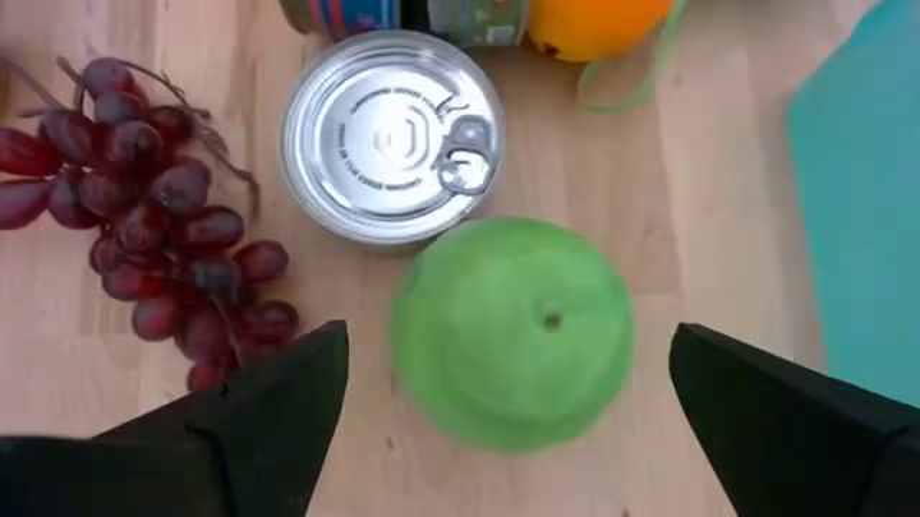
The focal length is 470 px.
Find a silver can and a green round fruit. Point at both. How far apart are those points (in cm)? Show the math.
Silver can: pixel (391, 132), depth ≈ 17.5 cm
Green round fruit: pixel (511, 331), depth ≈ 13.1 cm
Difference across the image ≈ 7.9 cm
Depth difference = 17.5 - 13.1 = 4.4 cm
Straight-line distance = sqrt(difference across the image^2 + depth difference^2) = sqrt(7.9^2 + 4.4^2) = 9.0 cm
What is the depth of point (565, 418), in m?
0.13
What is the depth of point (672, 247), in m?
0.20
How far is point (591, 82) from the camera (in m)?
0.21
